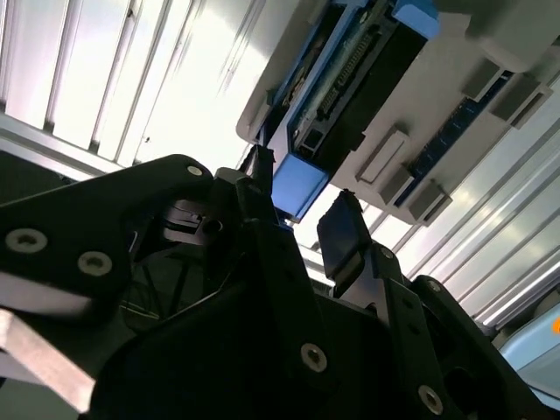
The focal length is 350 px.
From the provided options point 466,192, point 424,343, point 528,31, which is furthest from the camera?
point 466,192

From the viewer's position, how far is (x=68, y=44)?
0.892ft

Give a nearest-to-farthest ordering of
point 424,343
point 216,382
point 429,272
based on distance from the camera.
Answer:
1. point 216,382
2. point 424,343
3. point 429,272

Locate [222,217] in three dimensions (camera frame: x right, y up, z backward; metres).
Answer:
(-0.017, -0.003, -0.108)

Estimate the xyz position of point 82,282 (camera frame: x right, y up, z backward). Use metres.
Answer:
(-0.034, -0.013, -0.060)

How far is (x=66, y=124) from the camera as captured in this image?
1.000 ft

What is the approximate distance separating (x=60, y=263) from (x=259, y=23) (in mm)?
256

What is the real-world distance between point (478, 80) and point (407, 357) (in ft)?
0.893

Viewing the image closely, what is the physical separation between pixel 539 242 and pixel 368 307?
383 millimetres

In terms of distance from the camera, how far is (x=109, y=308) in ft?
0.205

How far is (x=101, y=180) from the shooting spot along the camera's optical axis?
0.084 m

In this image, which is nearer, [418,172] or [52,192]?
[52,192]

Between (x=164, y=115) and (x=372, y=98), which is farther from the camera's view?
(x=164, y=115)

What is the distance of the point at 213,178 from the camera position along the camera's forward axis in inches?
4.41

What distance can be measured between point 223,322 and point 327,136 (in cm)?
10.1

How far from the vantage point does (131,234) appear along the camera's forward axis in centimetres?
8.3

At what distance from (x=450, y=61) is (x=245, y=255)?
268 millimetres

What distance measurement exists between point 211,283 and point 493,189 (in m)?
0.341

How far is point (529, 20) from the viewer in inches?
5.31

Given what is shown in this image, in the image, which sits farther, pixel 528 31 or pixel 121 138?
pixel 121 138

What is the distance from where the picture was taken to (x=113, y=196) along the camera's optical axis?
3.19 inches

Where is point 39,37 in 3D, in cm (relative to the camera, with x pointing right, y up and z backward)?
(-18.7, 13.4, -26.9)

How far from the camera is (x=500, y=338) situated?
43.0cm
